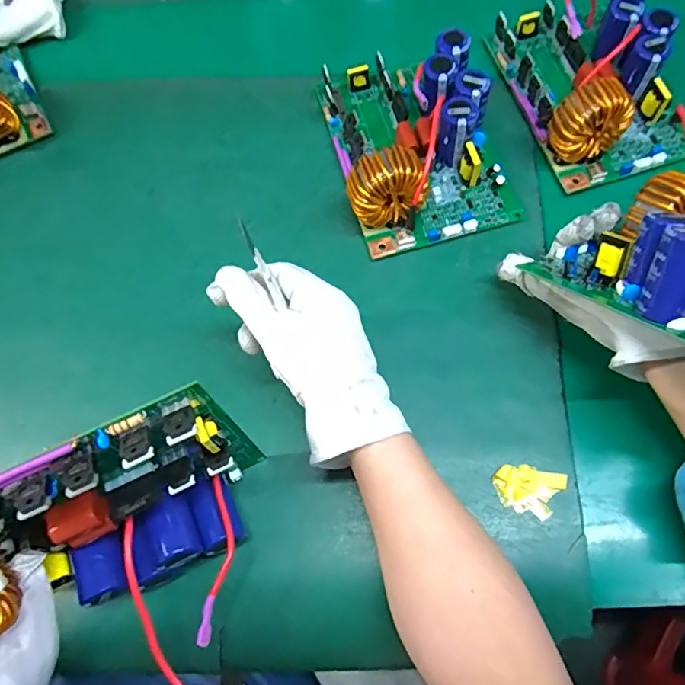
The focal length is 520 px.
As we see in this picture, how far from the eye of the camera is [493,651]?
0.936 ft

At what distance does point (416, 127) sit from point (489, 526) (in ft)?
1.130

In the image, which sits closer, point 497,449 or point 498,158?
point 497,449

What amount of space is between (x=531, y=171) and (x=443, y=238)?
0.111 m

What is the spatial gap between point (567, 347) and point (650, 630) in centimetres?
72.5

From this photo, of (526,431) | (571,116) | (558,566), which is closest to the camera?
(558,566)

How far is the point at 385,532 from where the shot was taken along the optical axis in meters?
0.315

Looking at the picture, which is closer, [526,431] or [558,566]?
[558,566]

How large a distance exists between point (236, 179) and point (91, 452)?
31.1 cm

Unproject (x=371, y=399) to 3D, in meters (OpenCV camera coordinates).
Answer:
(0.018, 0.036, 0.318)

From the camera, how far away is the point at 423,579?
0.994ft

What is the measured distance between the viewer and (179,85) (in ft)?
1.839

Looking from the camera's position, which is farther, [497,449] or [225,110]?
[225,110]

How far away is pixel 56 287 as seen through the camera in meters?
0.471

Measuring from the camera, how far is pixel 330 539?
1.205 ft

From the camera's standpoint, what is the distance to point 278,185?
499 millimetres

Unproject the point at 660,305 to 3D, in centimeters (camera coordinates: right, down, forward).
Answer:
(18.7, -2.1, 29.4)

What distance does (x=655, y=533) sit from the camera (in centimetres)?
35.0

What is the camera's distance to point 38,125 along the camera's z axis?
53.4cm

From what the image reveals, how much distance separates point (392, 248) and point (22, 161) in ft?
1.171

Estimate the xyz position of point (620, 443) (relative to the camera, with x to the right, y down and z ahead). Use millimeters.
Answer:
(214, 78, 380)

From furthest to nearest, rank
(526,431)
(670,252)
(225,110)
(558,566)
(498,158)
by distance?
(225,110) > (498,158) > (526,431) > (558,566) > (670,252)

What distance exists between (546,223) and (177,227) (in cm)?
32.8
